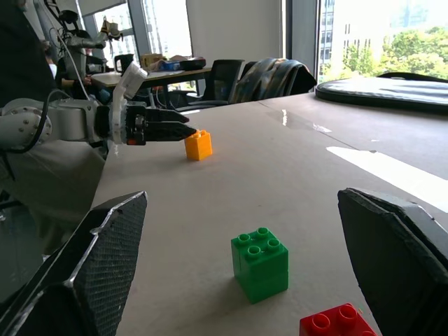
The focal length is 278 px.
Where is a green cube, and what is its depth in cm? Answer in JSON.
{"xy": [259, 264], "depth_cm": 18.7}
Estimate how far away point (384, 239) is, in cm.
7.1
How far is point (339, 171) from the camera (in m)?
0.362
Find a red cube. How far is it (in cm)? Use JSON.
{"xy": [339, 323], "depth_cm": 13.9}
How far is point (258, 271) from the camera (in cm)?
18.8
